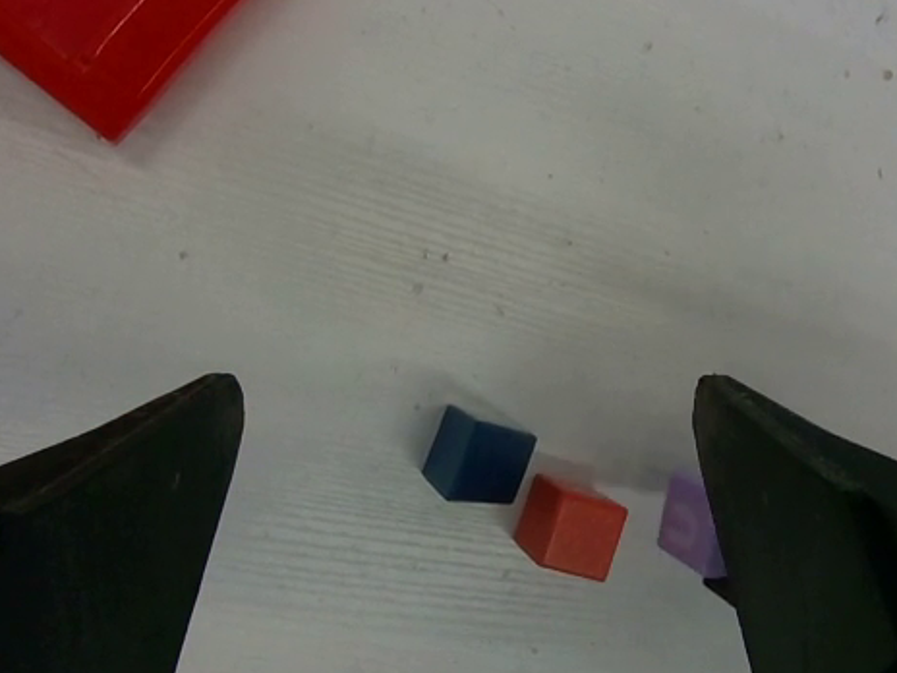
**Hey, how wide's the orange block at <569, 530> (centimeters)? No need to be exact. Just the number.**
4

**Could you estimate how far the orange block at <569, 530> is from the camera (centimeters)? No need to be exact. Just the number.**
28

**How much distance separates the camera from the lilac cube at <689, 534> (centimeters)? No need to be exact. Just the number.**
31

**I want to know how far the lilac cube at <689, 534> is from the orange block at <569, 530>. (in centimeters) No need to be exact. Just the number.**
6

